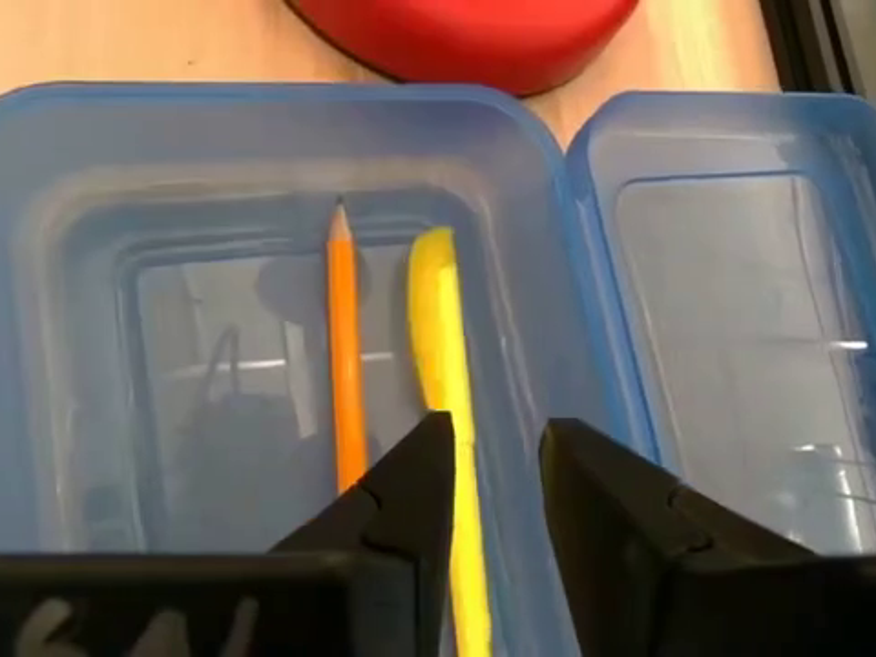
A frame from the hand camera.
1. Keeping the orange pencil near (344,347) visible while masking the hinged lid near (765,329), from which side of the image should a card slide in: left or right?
right
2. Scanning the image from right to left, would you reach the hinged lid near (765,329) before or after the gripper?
before
